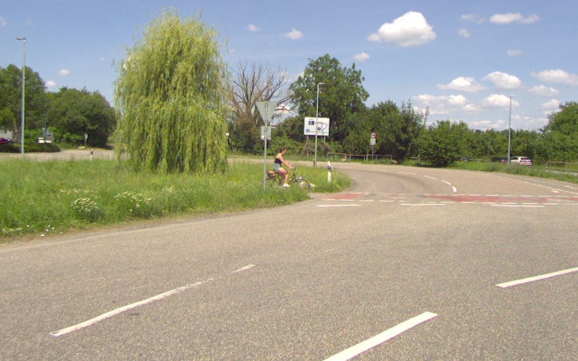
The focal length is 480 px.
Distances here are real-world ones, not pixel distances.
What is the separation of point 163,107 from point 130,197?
1591cm

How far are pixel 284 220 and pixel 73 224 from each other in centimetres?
452

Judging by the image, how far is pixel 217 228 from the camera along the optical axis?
31.5 feet

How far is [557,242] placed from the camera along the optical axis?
8.93 metres

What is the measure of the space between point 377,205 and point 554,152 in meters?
68.2

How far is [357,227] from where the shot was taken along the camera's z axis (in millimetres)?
10097

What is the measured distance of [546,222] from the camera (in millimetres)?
11552

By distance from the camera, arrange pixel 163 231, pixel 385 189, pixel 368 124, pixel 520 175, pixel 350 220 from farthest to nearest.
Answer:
1. pixel 368 124
2. pixel 520 175
3. pixel 385 189
4. pixel 350 220
5. pixel 163 231

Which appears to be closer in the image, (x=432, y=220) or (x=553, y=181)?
(x=432, y=220)

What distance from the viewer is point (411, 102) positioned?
48745mm

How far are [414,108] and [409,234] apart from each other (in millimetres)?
41733

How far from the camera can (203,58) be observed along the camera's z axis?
1089 inches

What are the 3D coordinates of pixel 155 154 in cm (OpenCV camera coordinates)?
(-749, -142, 2617)

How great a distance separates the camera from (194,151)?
2662 cm

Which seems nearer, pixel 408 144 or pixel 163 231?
pixel 163 231

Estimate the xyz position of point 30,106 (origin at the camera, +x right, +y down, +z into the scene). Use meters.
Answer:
(-30.06, -8.31, 52.73)

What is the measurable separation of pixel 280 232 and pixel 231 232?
94 centimetres

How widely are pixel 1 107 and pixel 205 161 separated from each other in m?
39.6

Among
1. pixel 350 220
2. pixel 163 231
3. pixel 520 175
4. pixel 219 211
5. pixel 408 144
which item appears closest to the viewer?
pixel 163 231

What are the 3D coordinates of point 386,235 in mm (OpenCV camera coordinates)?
(1793, 976, 9062)

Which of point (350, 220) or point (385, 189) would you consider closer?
point (350, 220)

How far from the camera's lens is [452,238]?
8.98 meters

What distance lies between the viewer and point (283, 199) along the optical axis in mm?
14578
